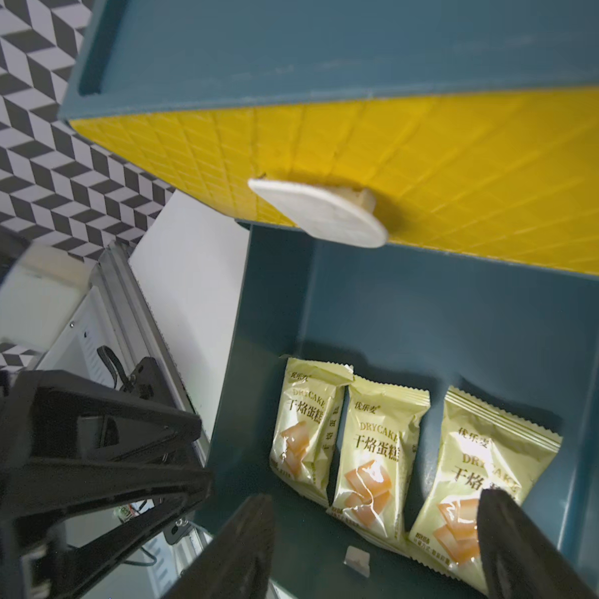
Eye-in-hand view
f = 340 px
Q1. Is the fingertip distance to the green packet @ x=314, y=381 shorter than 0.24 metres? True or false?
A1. True.

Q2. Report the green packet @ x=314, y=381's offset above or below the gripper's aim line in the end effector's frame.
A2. Down: 0.053 metres.

